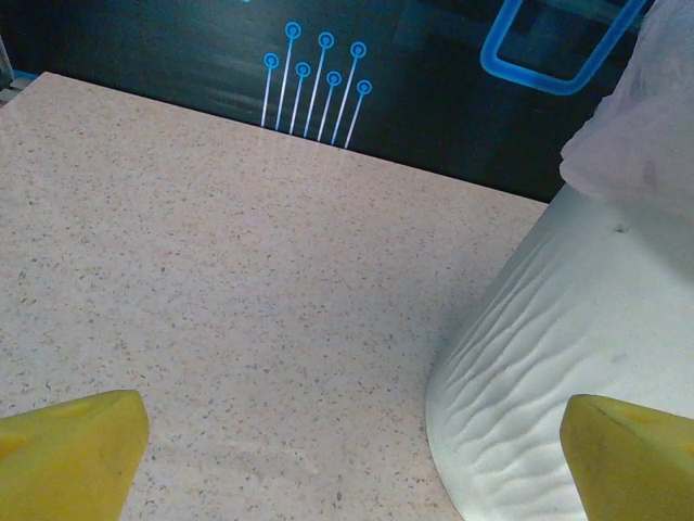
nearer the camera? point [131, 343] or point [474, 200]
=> Point [131, 343].
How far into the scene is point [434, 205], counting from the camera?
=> 0.526 m.
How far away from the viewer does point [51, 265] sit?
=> 0.343 m.
